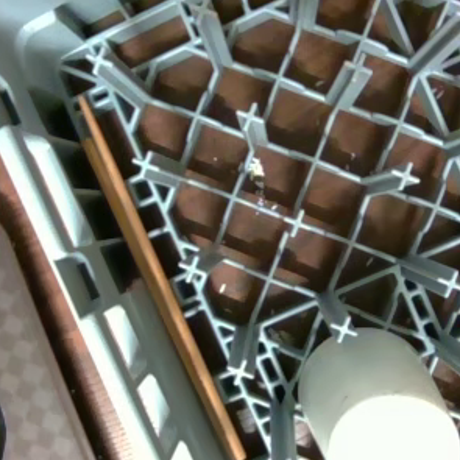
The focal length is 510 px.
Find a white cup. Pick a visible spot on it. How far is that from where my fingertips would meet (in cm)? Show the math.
Where the fingertips would meet: pixel (242, 429), depth ~ 9.5 cm
White cup: pixel (370, 399), depth ~ 22.1 cm
Ahead = object depth - fingertip depth = 22.1 - 9.5 = 12.6 cm
Right of the fingertips ~ 5.6 cm
Down from the fingertips ~ 3.3 cm
Straight-line distance = sqrt(ahead**2 + right**2 + down**2) = sqrt(12.6**2 + 5.6**2 + 3.3**2) = 14.2 cm
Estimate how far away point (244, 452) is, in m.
0.32
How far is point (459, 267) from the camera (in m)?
0.31
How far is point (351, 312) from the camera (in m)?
0.32
